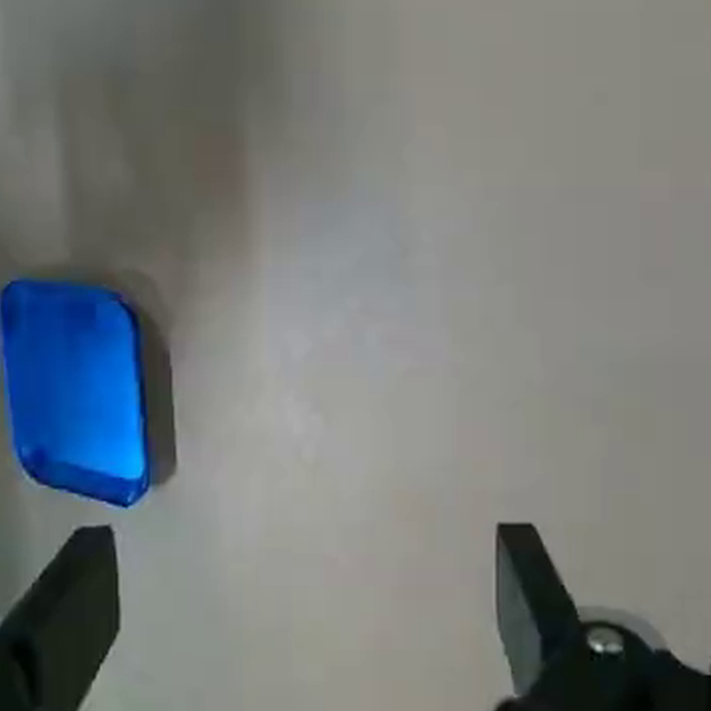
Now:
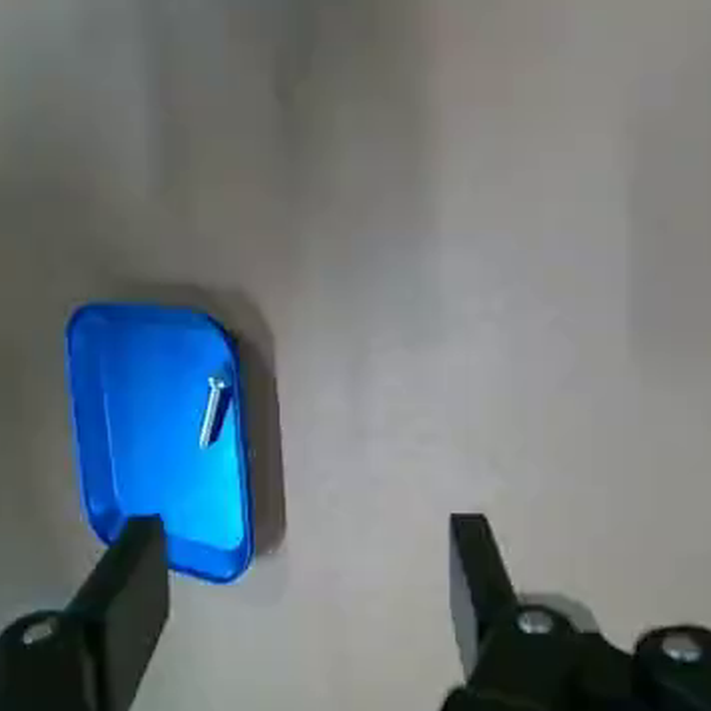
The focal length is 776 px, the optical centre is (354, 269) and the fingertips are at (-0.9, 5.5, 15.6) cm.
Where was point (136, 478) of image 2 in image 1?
[58, 425]
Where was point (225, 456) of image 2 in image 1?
[127, 408]
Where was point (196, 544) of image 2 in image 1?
[101, 474]
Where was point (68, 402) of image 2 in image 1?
[0, 361]
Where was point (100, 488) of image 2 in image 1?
[28, 434]
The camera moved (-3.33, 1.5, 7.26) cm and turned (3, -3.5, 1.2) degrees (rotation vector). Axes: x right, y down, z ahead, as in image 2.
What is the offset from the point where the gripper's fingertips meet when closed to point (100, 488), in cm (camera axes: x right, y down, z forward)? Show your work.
Match in image 1: (28, 434)
Lens distortion: small, but the point shifts too little to triangulate reliably
Depth ~ 33.1 cm
Right of the camera = (x - centre x) * depth / focal length = (100 - 354) * 33.1 / 776 = -10.8 cm
Down from the camera = (y - centre y) * depth / focal length = (488 - 269) * 33.1 / 776 = 9.3 cm
From the fingertips = (right, down, depth) - fingertips = (-10.8, 9.3, 33.1) - (-0.9, 5.5, 15.6) = (-9.9, 3.8, 17.5) cm
Would closing now pinch that exact spot? no
